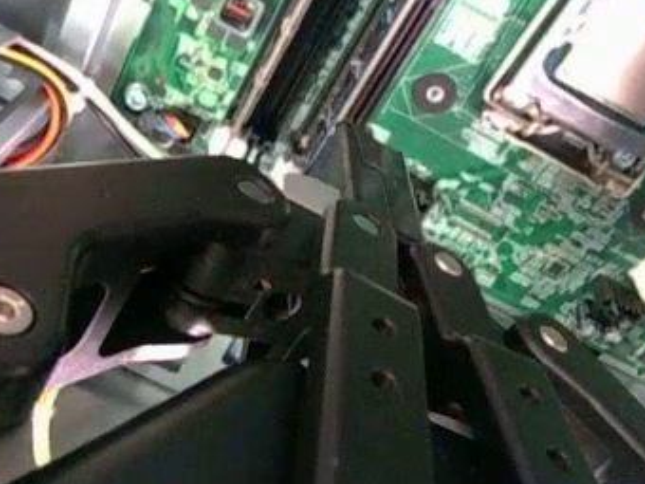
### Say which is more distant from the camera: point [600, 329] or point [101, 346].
point [600, 329]

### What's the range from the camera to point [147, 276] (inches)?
4.5 inches

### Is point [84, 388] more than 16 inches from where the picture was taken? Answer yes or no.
no

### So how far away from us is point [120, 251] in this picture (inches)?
3.8 inches

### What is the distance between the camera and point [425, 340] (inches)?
4.5 inches

